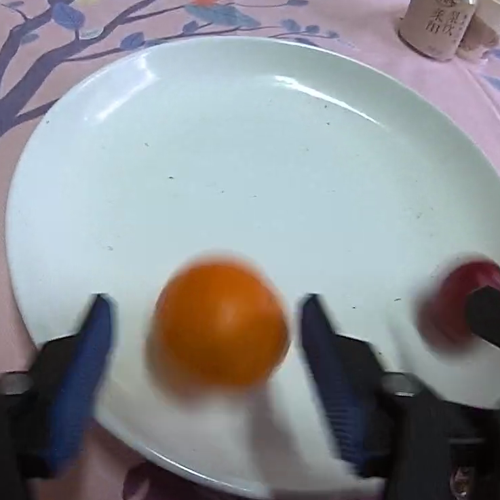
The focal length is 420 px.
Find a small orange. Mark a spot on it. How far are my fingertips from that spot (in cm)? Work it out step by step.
Where the fingertips would meet: at (203, 310), depth ≈ 13.1 cm
Small orange: at (220, 322), depth ≈ 11.8 cm
Forward = object depth - fingertip depth = 11.8 - 13.1 = -1.3 cm
Right of the fingertips ≈ 0.5 cm
Down from the fingertips ≈ 0.0 cm
Total distance = sqrt(forward^2 + right^2 + down^2) = sqrt((-1.3)^2 + 0.5^2 + 0.0^2) = 1.4 cm
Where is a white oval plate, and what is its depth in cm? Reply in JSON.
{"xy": [287, 157], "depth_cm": 23.0}
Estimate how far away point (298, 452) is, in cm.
12.9
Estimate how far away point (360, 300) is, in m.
0.18
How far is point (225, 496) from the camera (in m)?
0.13
